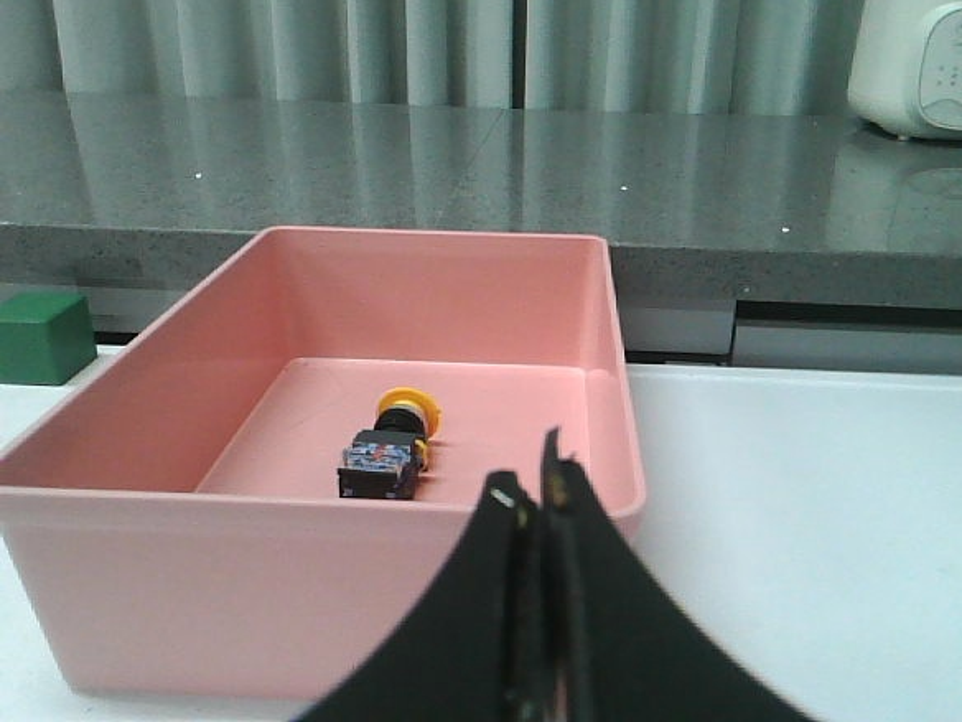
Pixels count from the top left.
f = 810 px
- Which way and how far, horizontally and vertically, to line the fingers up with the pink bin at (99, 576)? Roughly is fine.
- 16cm left, 12cm down
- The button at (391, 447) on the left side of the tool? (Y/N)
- Y
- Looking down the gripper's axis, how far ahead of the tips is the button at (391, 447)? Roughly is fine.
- 28cm
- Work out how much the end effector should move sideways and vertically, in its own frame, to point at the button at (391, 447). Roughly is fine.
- 7cm left, 15cm down
